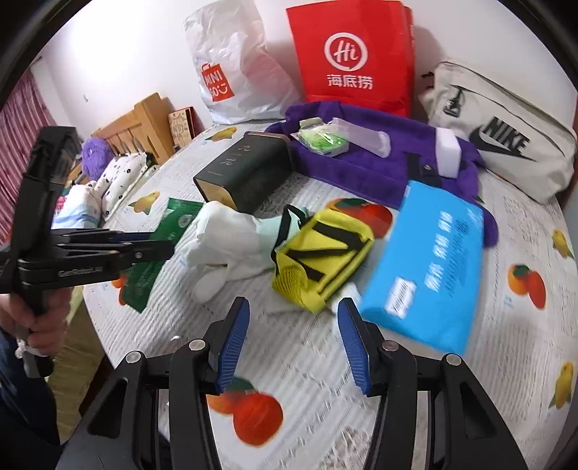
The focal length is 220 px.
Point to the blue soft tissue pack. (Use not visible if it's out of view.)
(430, 264)

